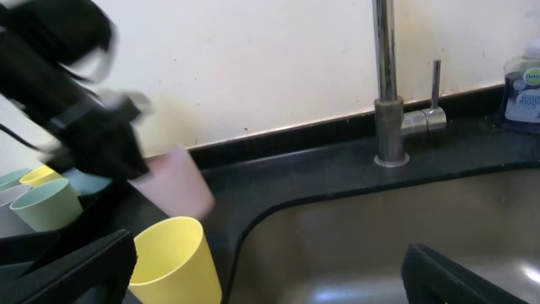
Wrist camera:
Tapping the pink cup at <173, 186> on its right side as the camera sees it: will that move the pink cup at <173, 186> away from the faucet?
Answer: yes
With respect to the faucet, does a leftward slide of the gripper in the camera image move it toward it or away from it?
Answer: away from it
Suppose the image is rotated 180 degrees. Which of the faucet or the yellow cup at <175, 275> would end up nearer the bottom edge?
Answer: the faucet
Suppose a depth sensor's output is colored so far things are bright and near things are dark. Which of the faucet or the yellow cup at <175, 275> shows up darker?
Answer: the yellow cup
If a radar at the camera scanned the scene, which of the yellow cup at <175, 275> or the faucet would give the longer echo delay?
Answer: the faucet
